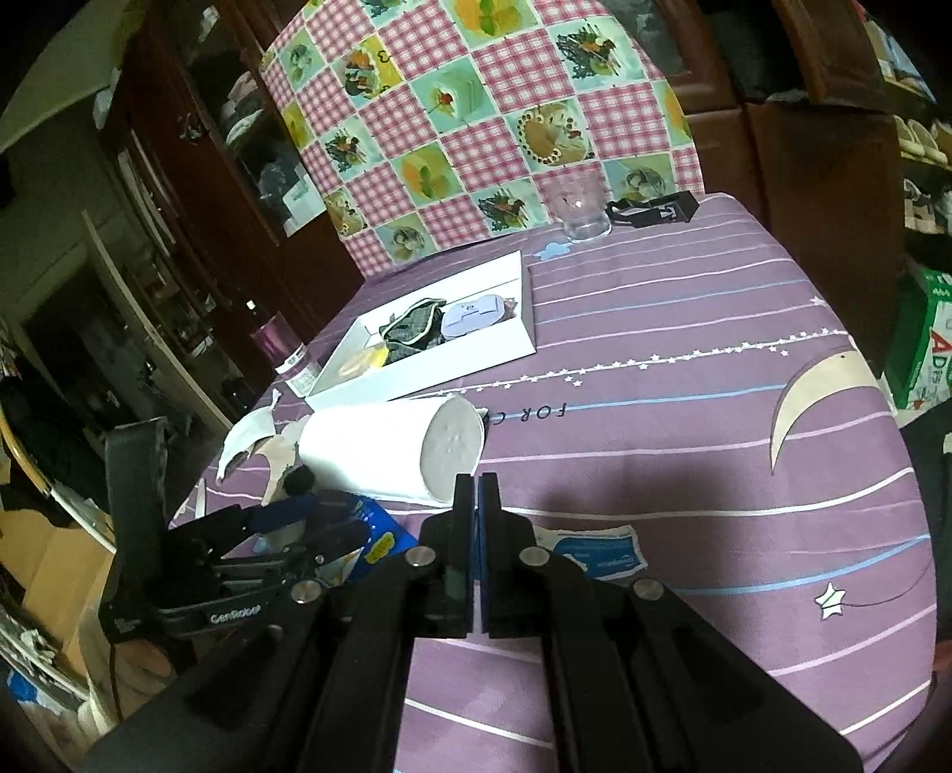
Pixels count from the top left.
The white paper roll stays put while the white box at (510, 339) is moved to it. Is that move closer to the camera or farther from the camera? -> closer
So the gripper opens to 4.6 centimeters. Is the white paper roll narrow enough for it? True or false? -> false
